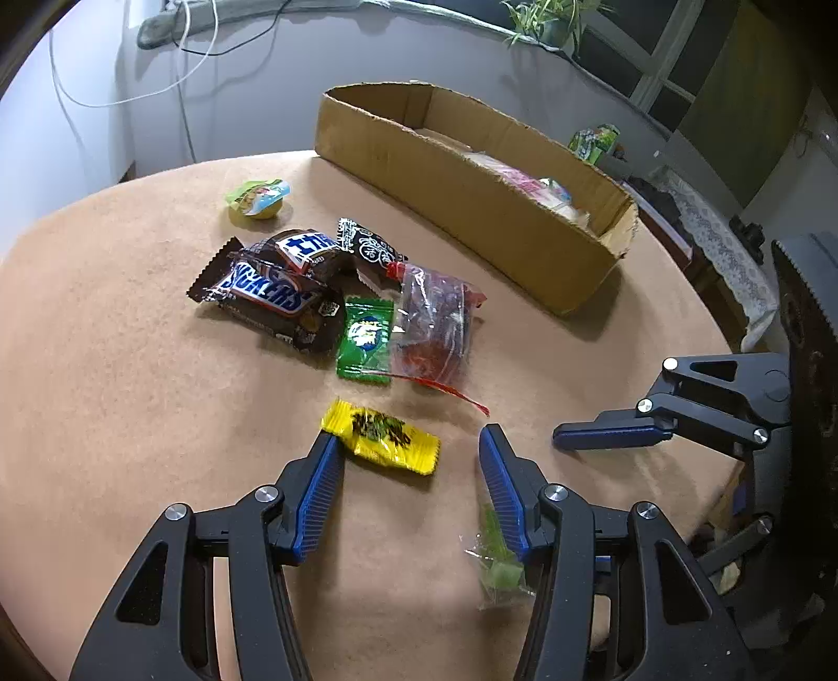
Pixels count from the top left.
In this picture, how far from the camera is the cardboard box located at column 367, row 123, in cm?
It's about 18.1 centimeters away.

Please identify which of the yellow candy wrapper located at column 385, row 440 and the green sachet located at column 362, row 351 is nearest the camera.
The yellow candy wrapper is closest.

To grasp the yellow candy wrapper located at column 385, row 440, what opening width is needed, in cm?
About 1.9 centimeters.

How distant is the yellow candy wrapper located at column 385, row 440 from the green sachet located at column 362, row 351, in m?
Roughly 0.045 meters.

